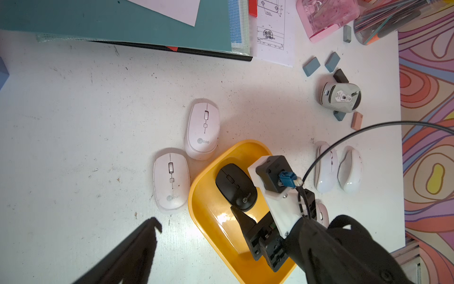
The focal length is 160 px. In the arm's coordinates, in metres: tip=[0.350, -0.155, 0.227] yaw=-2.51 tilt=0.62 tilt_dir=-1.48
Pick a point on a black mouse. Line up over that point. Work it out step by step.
Black mouse: pixel (235, 185)
Going straight down, the gripper lands at: (193, 180)
Gap right in the picture ≈ 0.075 m
Gap up in the picture ≈ -0.016 m
Picture right, in the arm's axes = (cos(yaw), sin(yaw)) = (cos(-2.51), sin(-2.51)) = (-0.807, -0.590)
Picture up, in the arm's axes = (-sin(yaw), cos(yaw)) = (0.590, -0.807)
Move = gap right × picture right + gap up × picture up = 0.075 × (-0.807, -0.590) + (-0.016) × (0.590, -0.807) = (-0.070, -0.031) m
Goal = tip + move = (0.350, -0.155) + (-0.070, -0.031) = (0.280, -0.186) m
Distance to move = √((-0.070)² + (-0.031)²) = 0.077 m
Already lined up (within 0.02 m)? 0.077 ≥ 0.02, so no
